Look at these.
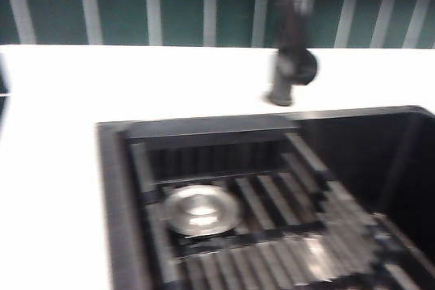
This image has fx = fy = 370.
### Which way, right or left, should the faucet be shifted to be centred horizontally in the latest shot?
left

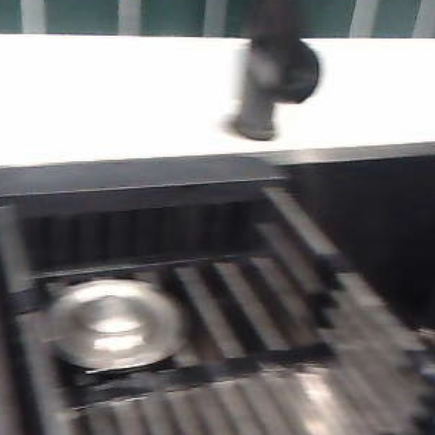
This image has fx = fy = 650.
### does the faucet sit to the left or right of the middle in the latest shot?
right

